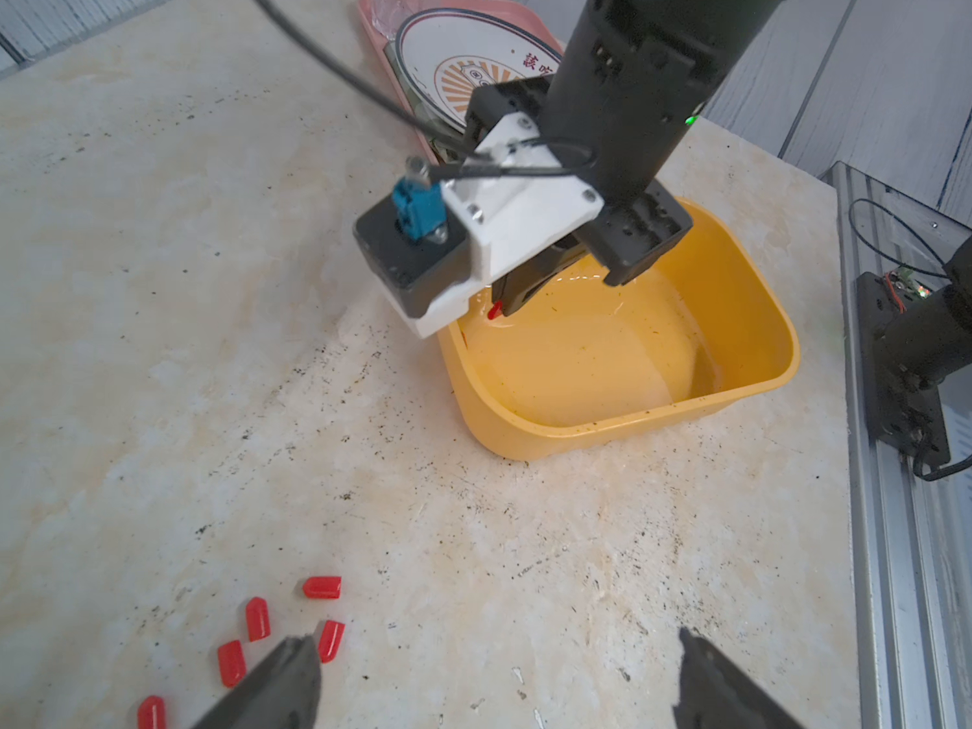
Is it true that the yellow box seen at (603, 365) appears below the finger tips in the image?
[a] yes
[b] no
[b]
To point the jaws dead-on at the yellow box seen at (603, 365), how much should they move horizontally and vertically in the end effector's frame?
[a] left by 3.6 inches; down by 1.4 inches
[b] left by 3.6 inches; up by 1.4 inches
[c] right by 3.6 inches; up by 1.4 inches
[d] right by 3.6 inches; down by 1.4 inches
[d]
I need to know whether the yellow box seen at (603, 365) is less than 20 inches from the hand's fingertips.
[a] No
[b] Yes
[b]
